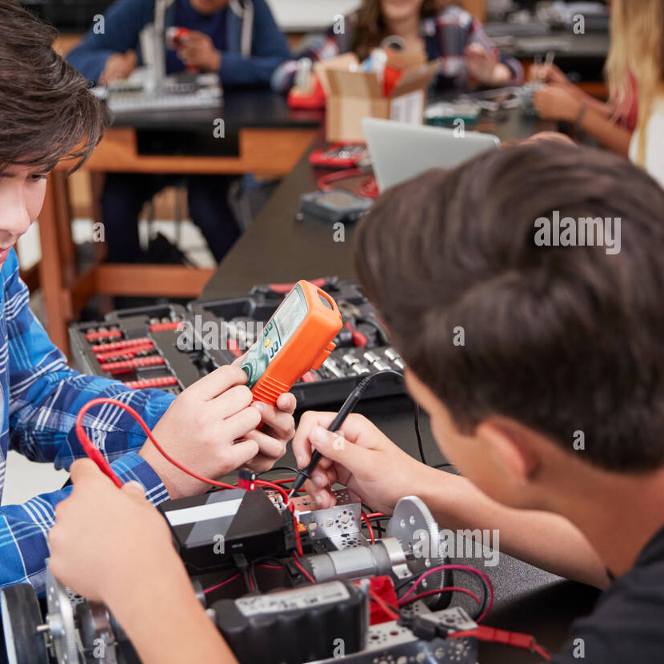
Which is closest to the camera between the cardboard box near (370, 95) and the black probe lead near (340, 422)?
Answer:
the black probe lead
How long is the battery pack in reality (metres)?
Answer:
0.13m
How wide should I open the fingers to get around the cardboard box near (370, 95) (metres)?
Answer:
0.24m
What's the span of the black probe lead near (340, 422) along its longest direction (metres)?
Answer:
0.18m
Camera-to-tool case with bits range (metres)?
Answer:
1.84m
